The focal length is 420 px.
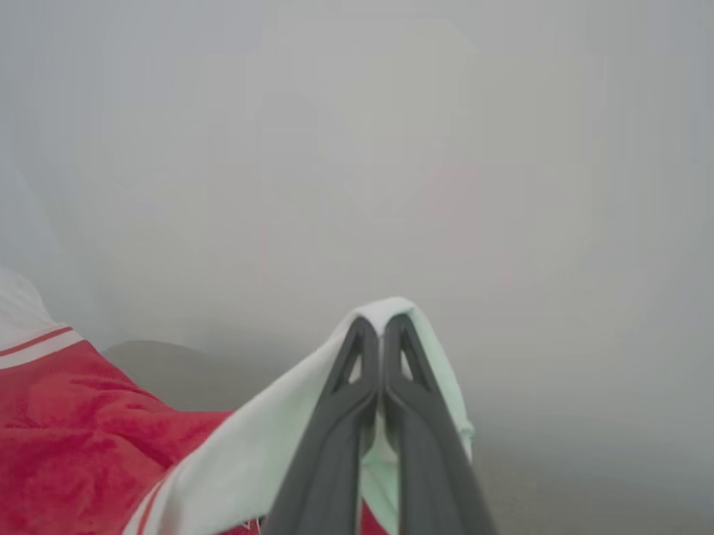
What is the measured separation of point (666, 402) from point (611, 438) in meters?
0.102

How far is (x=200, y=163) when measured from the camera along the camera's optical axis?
623 millimetres

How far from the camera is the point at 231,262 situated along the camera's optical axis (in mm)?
713

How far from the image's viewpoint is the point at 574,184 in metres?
0.440

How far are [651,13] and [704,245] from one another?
237 mm

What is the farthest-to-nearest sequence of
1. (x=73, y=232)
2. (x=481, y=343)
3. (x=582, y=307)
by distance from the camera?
(x=73, y=232)
(x=481, y=343)
(x=582, y=307)

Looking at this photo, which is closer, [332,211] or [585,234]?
[585,234]

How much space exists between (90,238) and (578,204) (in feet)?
2.767

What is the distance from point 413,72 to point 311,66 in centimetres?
12.0

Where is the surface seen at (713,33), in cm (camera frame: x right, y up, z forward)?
(29.7, 19.6, 33.1)

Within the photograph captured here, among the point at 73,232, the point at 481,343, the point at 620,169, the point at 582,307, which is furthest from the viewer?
the point at 73,232

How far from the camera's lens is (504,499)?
18.31 inches

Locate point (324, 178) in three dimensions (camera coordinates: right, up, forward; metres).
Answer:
(-0.042, 0.116, 0.554)

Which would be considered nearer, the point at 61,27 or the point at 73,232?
the point at 61,27

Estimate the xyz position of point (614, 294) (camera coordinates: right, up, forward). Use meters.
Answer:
(0.301, -0.032, 0.489)

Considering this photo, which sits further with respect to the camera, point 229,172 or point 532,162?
point 229,172

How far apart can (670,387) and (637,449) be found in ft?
0.421

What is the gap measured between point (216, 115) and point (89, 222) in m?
0.411

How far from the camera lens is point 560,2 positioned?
36.0cm

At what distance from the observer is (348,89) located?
1.572 ft

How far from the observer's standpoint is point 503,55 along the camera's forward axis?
40.1 centimetres

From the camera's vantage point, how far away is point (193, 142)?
1.989ft

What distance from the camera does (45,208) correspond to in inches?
33.02
